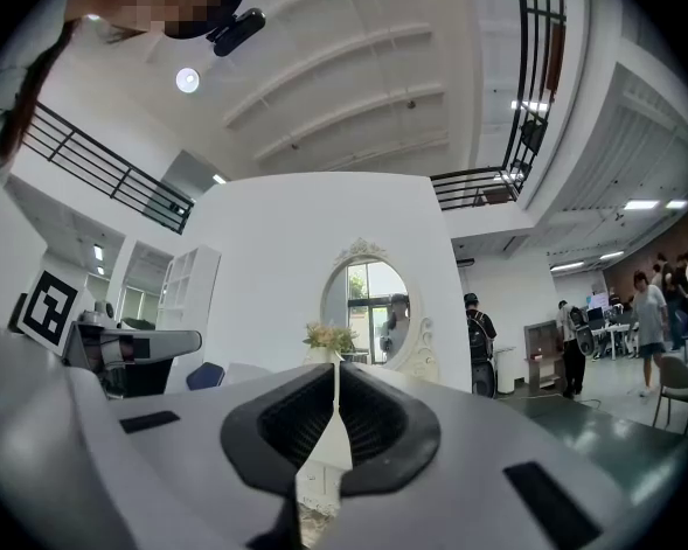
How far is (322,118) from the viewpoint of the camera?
3.944 m

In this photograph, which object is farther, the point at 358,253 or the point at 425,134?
the point at 425,134

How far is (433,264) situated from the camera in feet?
2.707

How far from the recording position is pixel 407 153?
4.532 m

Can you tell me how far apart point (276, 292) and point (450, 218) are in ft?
7.978

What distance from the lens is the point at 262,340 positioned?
1.041 meters

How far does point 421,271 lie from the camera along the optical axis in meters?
0.833

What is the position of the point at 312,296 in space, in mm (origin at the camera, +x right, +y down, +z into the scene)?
(-181, 122, 999)

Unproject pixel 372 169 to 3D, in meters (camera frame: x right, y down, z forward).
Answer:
(0.931, -3.383, 5.202)

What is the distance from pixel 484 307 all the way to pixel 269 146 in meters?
7.114

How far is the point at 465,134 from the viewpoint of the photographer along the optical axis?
2994 mm

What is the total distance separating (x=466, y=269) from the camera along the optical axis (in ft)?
9.431

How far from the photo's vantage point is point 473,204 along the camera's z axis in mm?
2431

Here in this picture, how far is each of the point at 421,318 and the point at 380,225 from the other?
547 mm

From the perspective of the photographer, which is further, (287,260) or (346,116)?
(346,116)

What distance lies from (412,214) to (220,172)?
5813 mm

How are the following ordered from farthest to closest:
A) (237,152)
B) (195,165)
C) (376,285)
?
1. (237,152)
2. (195,165)
3. (376,285)

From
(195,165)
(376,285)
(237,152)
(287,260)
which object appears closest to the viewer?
(376,285)

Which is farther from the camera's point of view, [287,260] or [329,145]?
[329,145]

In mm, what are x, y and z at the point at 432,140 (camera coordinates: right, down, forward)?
(2541, -3771, 4038)

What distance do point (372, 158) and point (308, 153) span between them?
6.551 ft

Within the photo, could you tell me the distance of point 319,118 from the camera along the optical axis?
13.103ft

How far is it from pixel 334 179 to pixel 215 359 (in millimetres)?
1763
